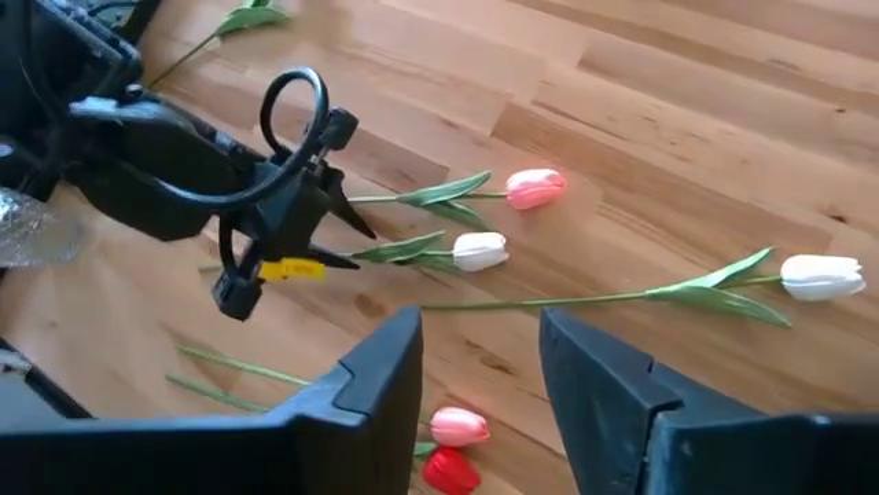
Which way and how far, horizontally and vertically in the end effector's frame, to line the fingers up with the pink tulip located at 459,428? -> Move the gripper 2 mm to the left and 206 mm down.
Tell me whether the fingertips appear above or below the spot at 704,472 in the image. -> In the image, the fingertips are above the spot at 704,472.
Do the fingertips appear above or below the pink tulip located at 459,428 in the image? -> In the image, the fingertips are above the pink tulip located at 459,428.
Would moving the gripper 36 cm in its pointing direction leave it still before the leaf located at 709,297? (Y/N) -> N
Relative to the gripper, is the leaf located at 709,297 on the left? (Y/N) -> N
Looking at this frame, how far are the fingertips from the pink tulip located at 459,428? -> About 279 mm straight-line.
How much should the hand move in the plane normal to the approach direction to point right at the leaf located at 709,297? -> Aligning the claw with the leaf located at 709,297 in the gripper's own frame takes 195 mm to the right and 105 mm down.
